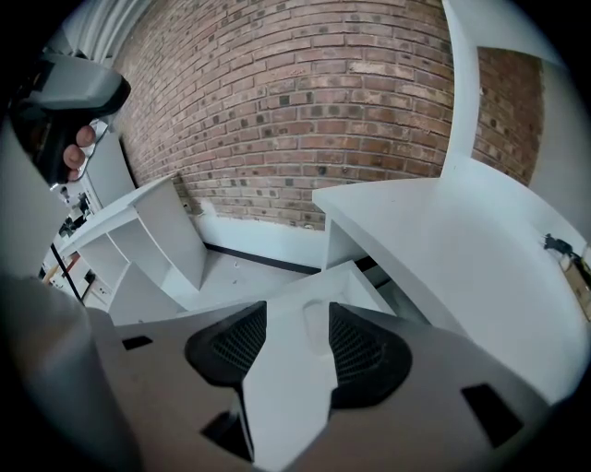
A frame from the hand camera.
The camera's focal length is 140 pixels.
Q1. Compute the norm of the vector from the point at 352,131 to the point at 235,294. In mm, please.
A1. 1116 millimetres

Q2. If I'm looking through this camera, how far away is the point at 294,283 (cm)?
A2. 20.8 centimetres

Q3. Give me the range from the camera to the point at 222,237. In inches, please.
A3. 43.2 inches

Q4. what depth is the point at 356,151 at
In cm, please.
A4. 47.9 centimetres

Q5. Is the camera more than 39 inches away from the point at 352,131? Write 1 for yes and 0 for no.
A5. 0

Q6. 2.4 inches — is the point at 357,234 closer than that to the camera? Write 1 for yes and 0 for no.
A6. 0

